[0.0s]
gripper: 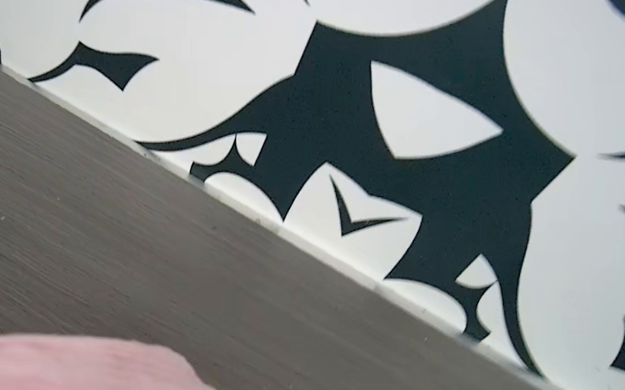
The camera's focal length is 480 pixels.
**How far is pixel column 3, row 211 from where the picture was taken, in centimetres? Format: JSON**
{"answer_cm": 38.7}

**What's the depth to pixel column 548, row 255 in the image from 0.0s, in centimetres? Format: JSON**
{"answer_cm": 50.0}

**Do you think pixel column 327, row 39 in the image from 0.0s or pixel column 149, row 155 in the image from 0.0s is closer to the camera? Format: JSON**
{"answer": "pixel column 327, row 39 in the image from 0.0s"}

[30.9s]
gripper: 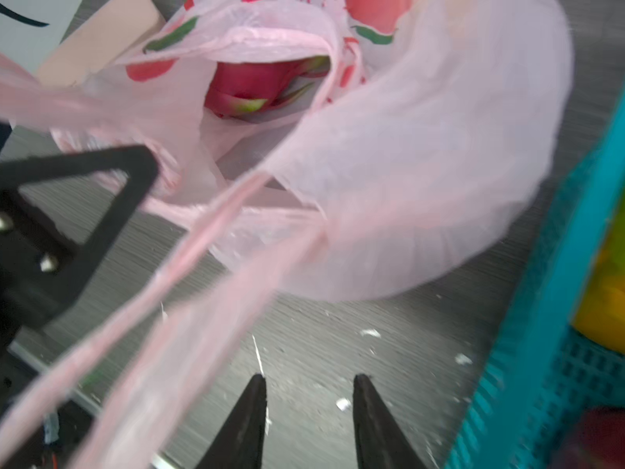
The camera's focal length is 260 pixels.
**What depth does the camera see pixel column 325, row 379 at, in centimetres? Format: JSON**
{"answer_cm": 23.1}

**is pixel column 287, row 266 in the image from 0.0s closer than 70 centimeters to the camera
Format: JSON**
{"answer": true}

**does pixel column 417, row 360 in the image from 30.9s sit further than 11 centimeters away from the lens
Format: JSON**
{"answer": true}

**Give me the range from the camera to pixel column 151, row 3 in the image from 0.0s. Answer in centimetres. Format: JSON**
{"answer_cm": 47.5}

